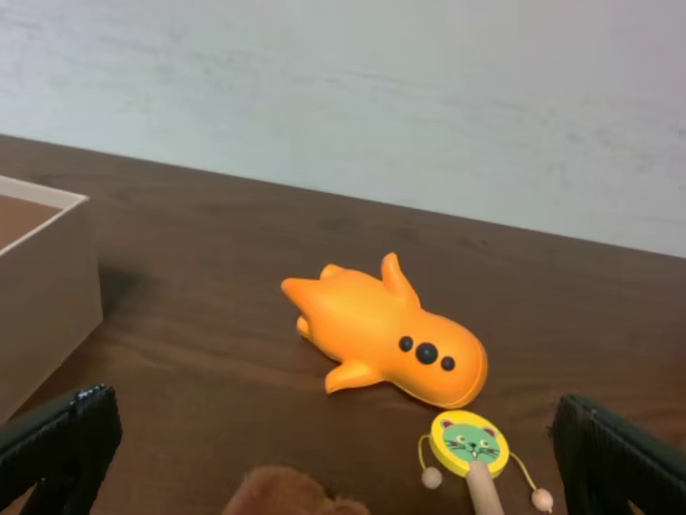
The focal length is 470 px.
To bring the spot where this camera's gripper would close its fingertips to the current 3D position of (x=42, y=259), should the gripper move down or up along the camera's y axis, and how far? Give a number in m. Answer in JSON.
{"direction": "up", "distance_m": 0.033}

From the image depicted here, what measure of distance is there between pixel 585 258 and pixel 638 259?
0.086 meters

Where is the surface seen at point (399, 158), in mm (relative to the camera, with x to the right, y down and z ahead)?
(72, -128, 597)

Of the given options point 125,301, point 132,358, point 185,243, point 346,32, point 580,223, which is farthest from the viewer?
point 580,223

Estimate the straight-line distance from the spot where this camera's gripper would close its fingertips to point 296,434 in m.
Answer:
0.213

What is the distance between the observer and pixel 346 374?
1.051ft

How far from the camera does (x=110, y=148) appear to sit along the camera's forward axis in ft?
1.968

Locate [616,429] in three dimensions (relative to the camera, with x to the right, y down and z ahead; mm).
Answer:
(46, 29, 79)

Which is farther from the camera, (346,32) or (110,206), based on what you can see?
(346,32)

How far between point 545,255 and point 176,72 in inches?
19.74

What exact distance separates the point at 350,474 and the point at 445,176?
0.427 metres

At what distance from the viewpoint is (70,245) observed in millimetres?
284

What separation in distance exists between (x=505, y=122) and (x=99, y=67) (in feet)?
1.635

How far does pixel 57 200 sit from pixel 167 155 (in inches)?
12.95

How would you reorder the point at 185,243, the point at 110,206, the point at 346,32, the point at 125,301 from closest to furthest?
the point at 125,301
the point at 185,243
the point at 110,206
the point at 346,32

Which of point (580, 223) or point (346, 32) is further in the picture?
point (580, 223)

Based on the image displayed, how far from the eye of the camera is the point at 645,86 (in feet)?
1.791

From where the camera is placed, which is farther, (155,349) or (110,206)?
(110,206)

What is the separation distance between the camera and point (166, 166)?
60.0 centimetres

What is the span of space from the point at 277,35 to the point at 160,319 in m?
0.354

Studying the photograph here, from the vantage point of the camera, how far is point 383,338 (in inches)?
12.15

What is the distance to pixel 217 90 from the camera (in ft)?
1.838

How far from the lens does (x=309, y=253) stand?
480 mm

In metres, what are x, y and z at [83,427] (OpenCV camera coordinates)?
(-0.048, 0.031, 0.084)

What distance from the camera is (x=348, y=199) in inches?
24.04

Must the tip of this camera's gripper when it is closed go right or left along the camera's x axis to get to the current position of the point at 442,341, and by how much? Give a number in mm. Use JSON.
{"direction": "right", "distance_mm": 66}

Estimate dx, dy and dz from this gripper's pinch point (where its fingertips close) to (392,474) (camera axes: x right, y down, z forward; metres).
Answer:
(0.032, 0.096, 0.184)
